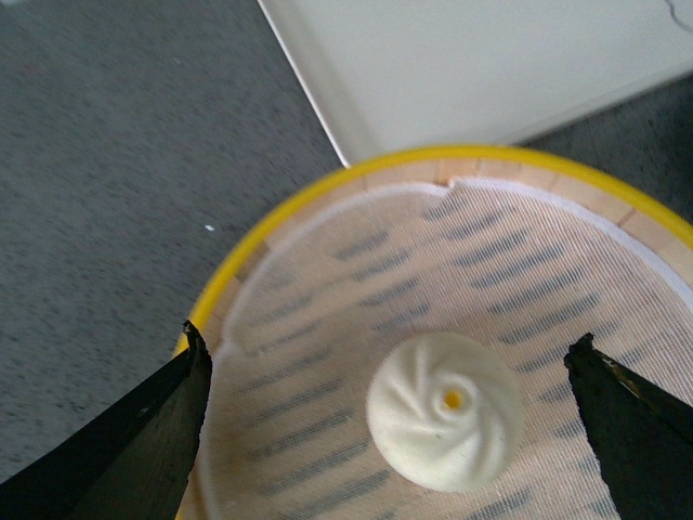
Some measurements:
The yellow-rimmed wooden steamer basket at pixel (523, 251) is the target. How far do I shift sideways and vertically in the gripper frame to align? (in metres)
right 0.073 m / down 0.024 m
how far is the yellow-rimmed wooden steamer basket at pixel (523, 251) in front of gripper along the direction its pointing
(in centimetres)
9.8 cm
